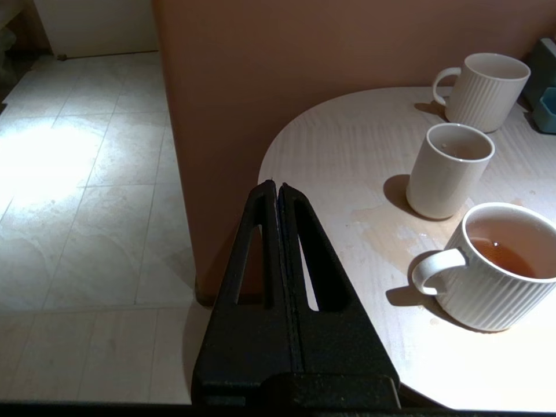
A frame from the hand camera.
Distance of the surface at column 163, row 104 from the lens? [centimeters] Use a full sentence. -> The estimated depth of the surface at column 163, row 104 from the camera is 210.7 cm.
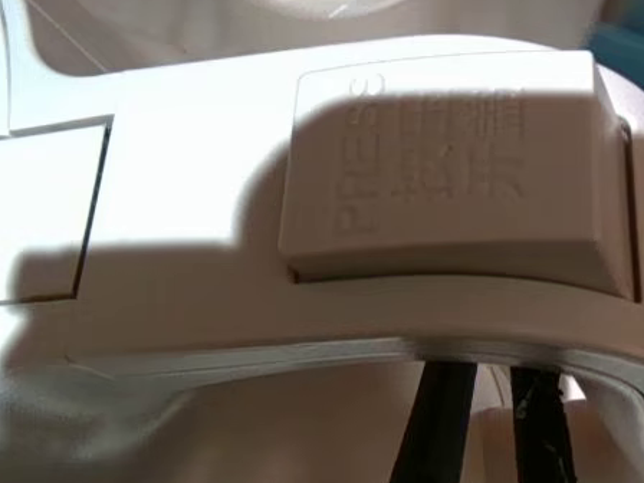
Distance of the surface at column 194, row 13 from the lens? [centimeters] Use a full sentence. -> The estimated depth of the surface at column 194, row 13 from the camera is 41.7 cm.
